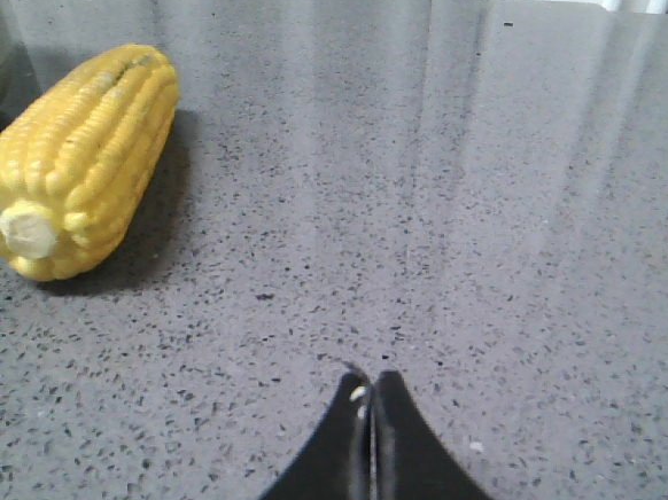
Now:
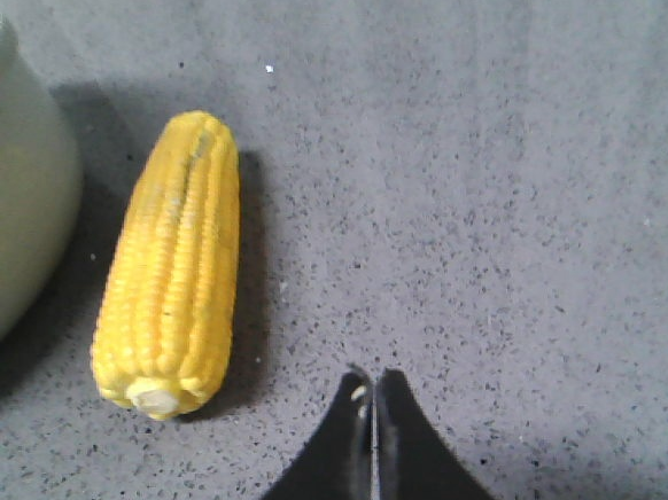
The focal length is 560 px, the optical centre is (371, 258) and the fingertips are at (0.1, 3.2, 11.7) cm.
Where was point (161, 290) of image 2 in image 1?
[69, 125]
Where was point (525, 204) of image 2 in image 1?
[453, 179]
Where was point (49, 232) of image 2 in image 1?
out of view
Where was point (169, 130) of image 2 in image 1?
[115, 48]
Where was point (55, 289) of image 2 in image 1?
out of view
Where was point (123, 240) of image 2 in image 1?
[39, 98]
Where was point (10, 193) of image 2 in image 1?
out of view
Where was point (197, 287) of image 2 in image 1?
[109, 141]
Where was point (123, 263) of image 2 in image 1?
[32, 108]
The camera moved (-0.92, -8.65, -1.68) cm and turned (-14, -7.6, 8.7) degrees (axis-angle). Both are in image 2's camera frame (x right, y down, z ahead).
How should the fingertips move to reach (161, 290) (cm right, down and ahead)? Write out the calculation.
In image 1: (69, 125)
Lens distortion: small
Without the rotation = (69, 125) rotated by (14, 7.6, -8.7) degrees = (113, 28)
Parallax in y = 28 - 290 = -262 px
Pixels from centre = 28 - 258 = -230 px
Depth = (focal length · move down - pixels from centre · move ahead) / parallax = (560 · (-8.65) - (-230) · (-1.68)) / (-262) = (-4844 - 386.4) / (-262) = -5230.4 / (-262) = 20.0 cm
Right of the camera = (x - centre x) · depth / focal length = (161 - 371) · 20.0 / 560 = -7.5 cm
Down from the camera = (y - centre y) · depth / focal length = (290 - 258) · 20.0 / 560 = 1.1 cm
From the fingertips = (right, down, depth) - fingertips = (-7.5, 1.1, 20.0) - (0.1, 3.2, 11.7) = (-7.6, -2.1, 8.3) cm
Would closing now pinch that exact spot? no
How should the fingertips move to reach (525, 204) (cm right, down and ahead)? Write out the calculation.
In image 1: (453, 179)
Lens distortion: small
Without the rotation = (453, 179) rotated by (14, 7.6, -8.7) degrees = (514, 8)
Parallax in y = 8 - 204 = -196 px
Pixels from centre = 8 - 258 = -250 px
Depth = (focal length · move down - pixels from centre · move ahead) / parallax = (560 · (-8.65) - (-250) · (-1.68)) / (-196) = (-4844 - 420) / (-196) = -5264 / (-196) = 26.9 cm
Right of the camera = (x - centre x) · depth / focal length = (525 - 371) · 26.9 / 560 = 7.4 cm
Down from the camera = (y - centre y) · depth / focal length = (204 - 258) · 26.9 / 560 = -2.6 cm
From the fingertips = (right, down, depth) - fingertips = (7.4, -2.6, 26.9) - (0.1, 3.2, 11.7) = (7.3, -5.8, 15.2) cm
Would closing now pinch that exact spot? no
